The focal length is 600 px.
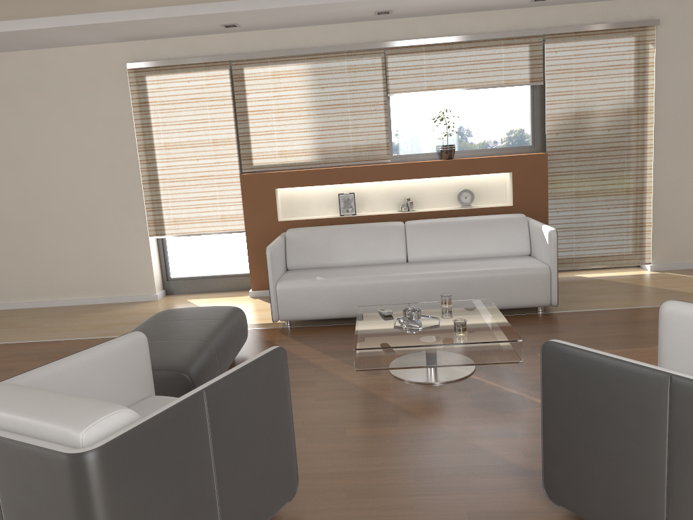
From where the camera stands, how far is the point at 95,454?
59.2 inches

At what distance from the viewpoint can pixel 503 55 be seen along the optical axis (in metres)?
5.51

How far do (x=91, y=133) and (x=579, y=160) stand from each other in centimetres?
469

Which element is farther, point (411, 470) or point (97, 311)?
point (97, 311)

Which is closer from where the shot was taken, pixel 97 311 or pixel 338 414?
pixel 338 414

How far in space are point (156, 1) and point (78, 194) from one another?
7.27ft

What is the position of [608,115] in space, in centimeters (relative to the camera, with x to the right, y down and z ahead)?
(242, -134, 556)

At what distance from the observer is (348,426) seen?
3.00m

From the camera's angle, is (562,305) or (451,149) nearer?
(562,305)

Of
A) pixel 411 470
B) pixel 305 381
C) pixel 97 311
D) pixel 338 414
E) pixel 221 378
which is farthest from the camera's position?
pixel 97 311

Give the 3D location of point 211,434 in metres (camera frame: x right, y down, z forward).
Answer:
(-0.42, 0.55, 1.88)

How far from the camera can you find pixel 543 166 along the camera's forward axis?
5593 mm

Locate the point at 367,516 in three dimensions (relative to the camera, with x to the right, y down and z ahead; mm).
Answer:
(77, 961, 2245)

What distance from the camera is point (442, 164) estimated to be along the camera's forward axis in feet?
18.5

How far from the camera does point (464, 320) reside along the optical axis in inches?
133

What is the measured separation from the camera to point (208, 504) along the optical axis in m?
1.87

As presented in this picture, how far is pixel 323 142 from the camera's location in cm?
573

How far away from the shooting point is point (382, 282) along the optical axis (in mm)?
4640

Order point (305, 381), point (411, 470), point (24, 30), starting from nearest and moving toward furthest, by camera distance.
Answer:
point (411, 470) < point (305, 381) < point (24, 30)

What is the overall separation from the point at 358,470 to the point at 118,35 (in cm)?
454

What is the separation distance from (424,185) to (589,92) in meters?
1.73

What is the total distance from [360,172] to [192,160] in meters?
1.63

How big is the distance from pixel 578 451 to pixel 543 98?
4.49 metres
